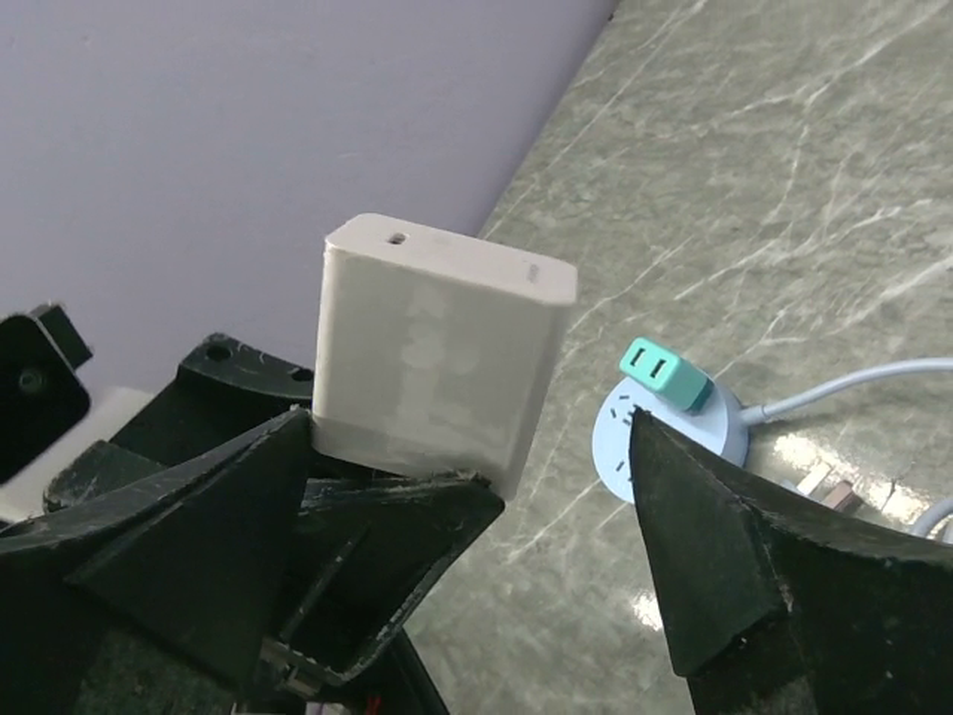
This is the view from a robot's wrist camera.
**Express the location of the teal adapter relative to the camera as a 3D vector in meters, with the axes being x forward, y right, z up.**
(0.344, 0.105, -0.012)

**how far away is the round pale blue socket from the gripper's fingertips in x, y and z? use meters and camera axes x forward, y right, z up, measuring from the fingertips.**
(0.209, 0.143, -0.027)

